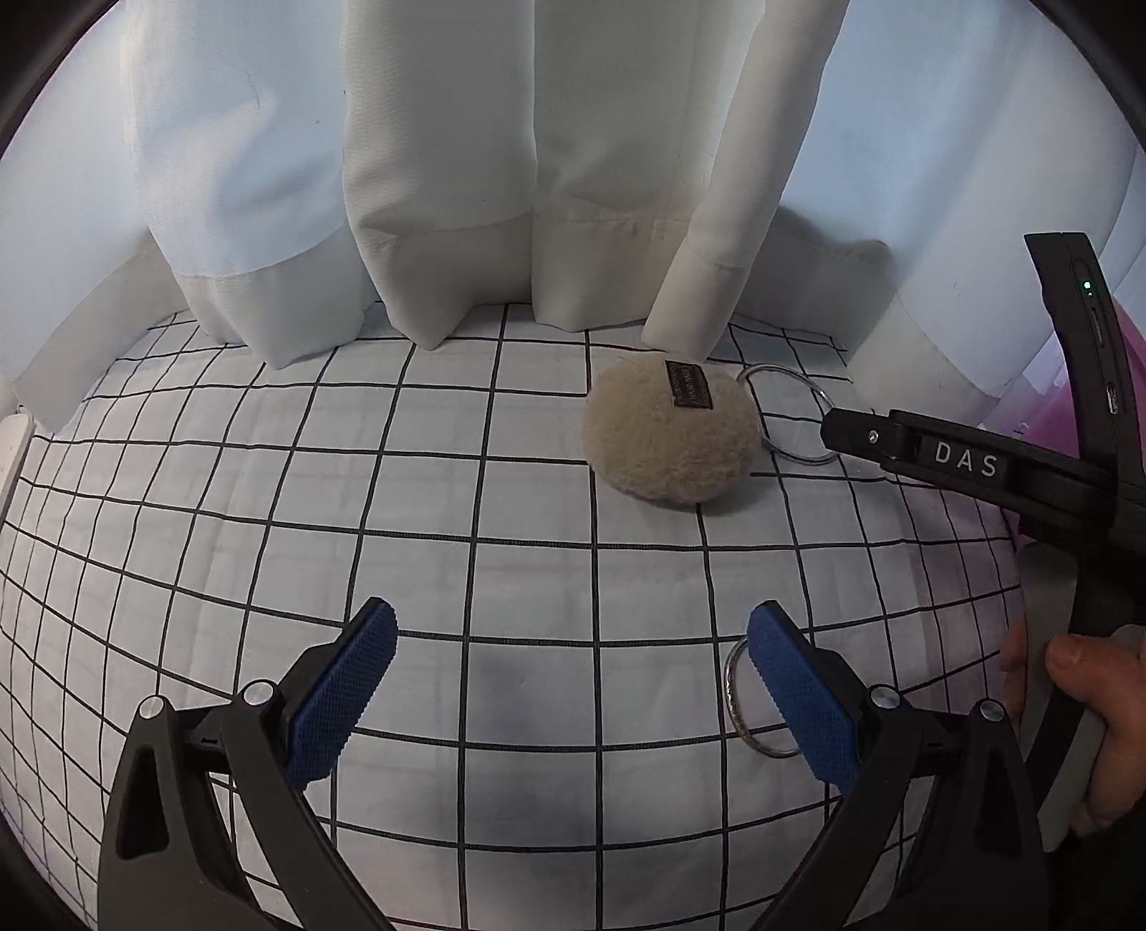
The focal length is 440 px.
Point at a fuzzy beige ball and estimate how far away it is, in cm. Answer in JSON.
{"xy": [658, 450], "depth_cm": 16.2}
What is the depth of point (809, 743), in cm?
6.8
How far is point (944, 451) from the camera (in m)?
0.100
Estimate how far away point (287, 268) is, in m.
0.162
